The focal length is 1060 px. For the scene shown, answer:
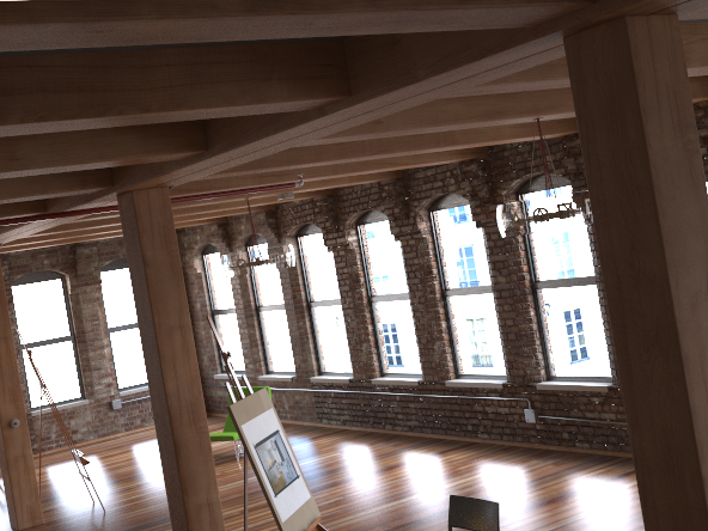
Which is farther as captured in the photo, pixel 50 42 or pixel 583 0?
pixel 583 0

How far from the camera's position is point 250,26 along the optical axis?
3078mm

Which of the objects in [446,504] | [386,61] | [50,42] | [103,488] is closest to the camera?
[50,42]

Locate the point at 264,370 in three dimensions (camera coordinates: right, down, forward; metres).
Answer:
(-1.37, 1.60, 16.19)

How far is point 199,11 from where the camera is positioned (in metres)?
2.84

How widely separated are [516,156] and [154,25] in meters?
8.47

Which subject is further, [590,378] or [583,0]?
[590,378]

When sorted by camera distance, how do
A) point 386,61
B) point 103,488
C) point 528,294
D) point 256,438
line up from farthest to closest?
point 103,488, point 528,294, point 256,438, point 386,61

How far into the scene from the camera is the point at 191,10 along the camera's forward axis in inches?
111

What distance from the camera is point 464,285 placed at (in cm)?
1230

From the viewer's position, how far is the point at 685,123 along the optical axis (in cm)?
395

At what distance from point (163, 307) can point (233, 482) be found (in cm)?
496

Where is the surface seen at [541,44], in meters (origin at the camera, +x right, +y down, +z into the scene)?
(0.71, -0.85, 4.14)

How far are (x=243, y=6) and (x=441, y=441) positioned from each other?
10067mm

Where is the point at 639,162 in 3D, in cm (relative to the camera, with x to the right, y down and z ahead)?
(100, -37, 385)

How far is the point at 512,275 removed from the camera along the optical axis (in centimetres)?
1140

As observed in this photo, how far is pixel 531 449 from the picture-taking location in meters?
11.4

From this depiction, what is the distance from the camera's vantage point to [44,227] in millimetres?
9855

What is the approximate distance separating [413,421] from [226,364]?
6.48 metres

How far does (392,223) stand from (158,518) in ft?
14.7

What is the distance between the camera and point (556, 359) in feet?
37.0

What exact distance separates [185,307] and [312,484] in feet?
13.9

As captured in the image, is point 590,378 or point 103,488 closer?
point 590,378
